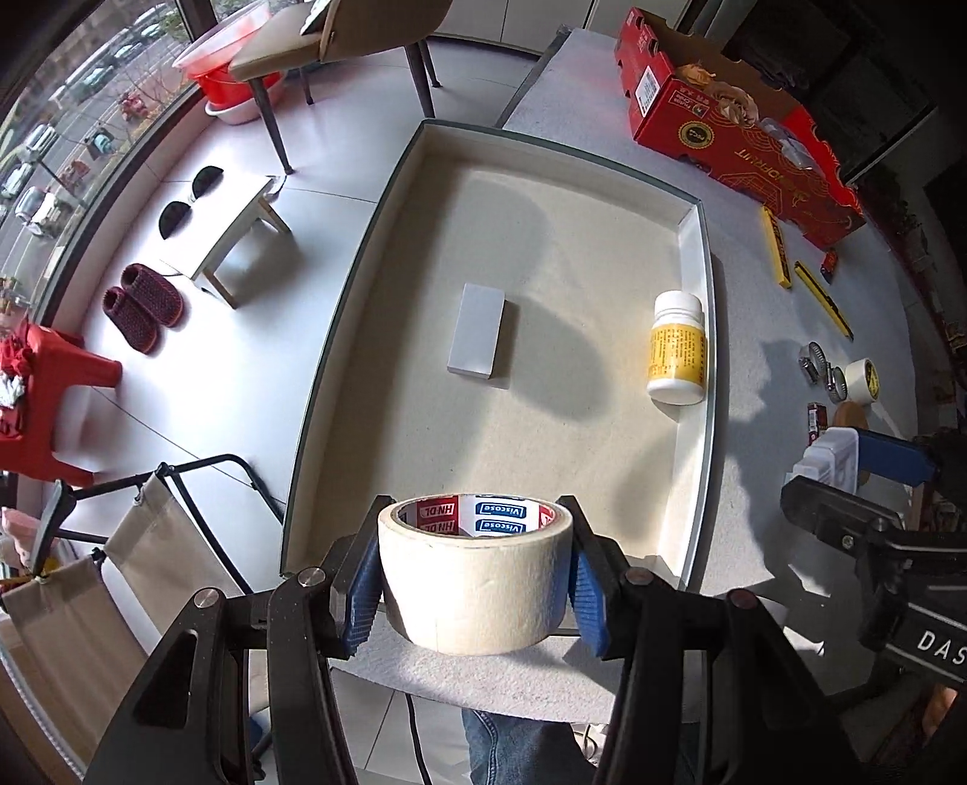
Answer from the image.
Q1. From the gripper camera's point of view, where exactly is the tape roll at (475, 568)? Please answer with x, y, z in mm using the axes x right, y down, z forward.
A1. (0, 31, 69)

